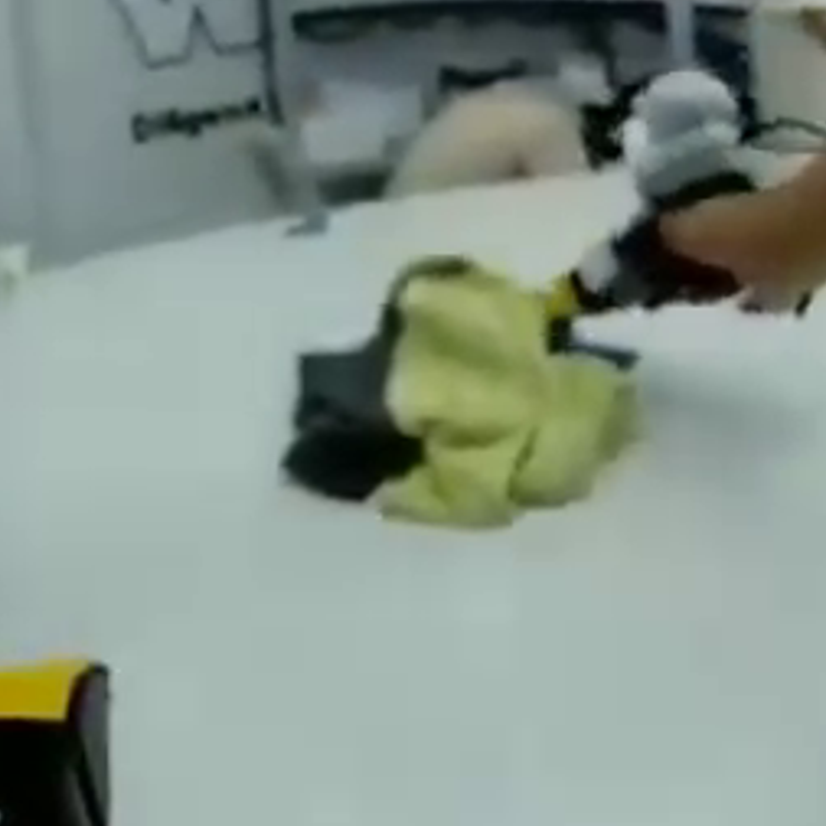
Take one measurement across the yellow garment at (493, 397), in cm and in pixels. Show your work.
Real size ≈ 15.3 cm
Edge pixels: (386, 388), (630, 410)
Size in pixels = √((630 - 386)² + (410 - 388)²) = 245 px
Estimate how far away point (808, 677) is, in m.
0.235
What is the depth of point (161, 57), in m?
2.336
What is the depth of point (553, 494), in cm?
36.3
